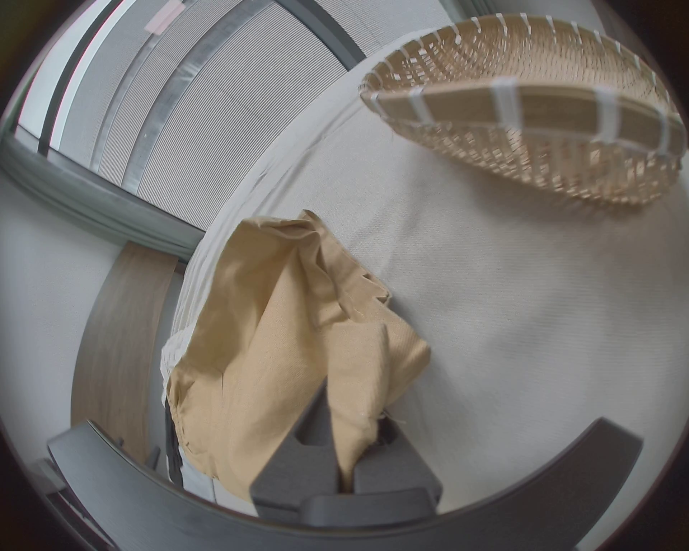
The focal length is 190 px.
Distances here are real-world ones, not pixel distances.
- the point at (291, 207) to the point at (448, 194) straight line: 219 millimetres
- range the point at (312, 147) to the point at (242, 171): 879 millimetres
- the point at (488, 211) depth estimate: 90 millimetres
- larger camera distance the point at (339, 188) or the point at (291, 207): The point at (291, 207)
